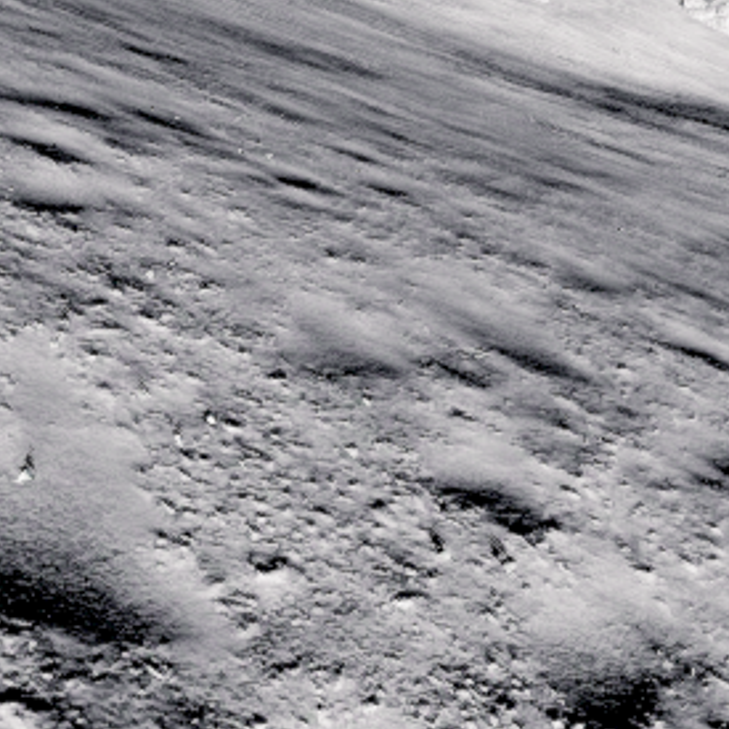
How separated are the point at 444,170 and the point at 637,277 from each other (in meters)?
2.60

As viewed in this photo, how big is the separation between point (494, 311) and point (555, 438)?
1626 millimetres

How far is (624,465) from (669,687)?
169 centimetres

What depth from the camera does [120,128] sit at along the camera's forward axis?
709cm

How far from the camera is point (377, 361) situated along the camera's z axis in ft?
17.1

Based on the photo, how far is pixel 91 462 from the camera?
3.47 meters

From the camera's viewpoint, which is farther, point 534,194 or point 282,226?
point 534,194

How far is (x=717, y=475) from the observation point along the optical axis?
583 cm

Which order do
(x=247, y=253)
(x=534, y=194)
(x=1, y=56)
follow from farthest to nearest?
(x=534, y=194) → (x=1, y=56) → (x=247, y=253)

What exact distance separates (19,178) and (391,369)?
9.13ft

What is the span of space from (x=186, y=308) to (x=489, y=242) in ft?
13.7

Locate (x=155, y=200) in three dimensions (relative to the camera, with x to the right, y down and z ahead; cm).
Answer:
(-155, -123, 599)

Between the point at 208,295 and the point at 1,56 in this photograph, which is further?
the point at 1,56

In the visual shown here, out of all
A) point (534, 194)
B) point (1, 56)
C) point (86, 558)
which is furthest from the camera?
point (534, 194)

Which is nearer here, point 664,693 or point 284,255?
point 664,693

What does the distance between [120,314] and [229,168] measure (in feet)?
10.3

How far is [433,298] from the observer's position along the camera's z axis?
6.43 meters

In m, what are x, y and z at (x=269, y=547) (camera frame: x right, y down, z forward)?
(-0.40, 0.71, 3.54)

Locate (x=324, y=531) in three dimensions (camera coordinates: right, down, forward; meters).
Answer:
(-0.19, 0.68, 3.76)

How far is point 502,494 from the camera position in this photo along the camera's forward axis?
4.57 metres

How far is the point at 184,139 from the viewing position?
7518 mm

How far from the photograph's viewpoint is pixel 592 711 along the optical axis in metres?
3.61

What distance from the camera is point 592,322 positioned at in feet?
24.3
